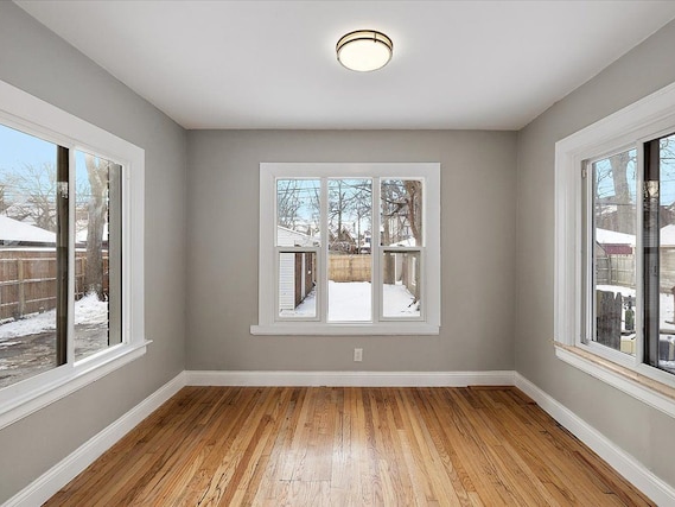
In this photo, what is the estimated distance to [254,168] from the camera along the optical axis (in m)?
4.03

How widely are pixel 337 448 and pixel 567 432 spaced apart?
1.71m

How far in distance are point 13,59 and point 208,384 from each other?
302cm

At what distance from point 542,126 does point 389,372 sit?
8.70 ft

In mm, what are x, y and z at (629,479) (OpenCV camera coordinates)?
(1706, 1316, 2300)

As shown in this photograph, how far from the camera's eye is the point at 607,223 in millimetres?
2744

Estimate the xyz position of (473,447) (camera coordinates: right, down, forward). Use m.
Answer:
(0.94, 1.33, 2.76)

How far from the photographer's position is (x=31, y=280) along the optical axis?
2.25 m

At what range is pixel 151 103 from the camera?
3.38 m

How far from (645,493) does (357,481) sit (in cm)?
160

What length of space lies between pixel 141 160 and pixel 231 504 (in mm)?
2509

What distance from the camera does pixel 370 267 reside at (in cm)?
405

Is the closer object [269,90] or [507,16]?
[507,16]

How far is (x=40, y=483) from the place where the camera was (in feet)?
7.20

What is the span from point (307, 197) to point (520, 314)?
7.82 ft

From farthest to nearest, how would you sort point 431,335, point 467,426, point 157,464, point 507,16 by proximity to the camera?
point 431,335
point 467,426
point 157,464
point 507,16

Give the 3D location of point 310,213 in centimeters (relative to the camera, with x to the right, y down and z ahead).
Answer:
(-27, -40, 408)

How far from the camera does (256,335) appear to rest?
4.04 metres

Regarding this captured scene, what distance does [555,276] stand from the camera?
3.18 meters

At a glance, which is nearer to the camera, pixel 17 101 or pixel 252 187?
pixel 17 101

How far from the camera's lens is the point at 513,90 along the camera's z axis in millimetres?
2957

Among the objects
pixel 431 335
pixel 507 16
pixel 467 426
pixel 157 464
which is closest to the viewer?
pixel 507 16
